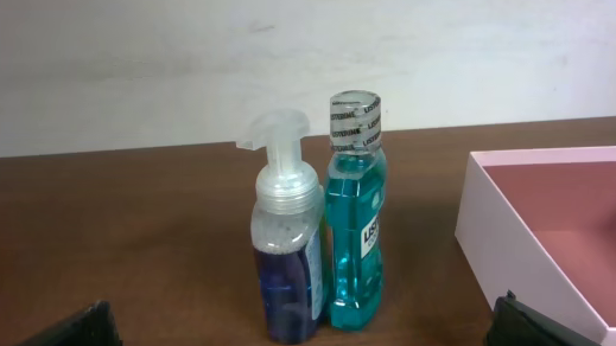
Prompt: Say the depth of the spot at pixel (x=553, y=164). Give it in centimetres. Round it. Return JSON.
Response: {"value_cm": 34}

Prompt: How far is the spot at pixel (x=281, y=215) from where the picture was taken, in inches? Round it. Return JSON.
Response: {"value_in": 10}

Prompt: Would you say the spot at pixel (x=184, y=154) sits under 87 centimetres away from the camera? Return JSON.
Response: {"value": true}

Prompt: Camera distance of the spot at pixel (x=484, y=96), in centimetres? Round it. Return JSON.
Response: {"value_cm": 61}

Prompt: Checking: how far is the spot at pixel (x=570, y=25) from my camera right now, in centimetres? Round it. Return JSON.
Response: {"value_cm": 56}

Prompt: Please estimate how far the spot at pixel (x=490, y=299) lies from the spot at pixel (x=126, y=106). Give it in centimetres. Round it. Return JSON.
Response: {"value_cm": 56}

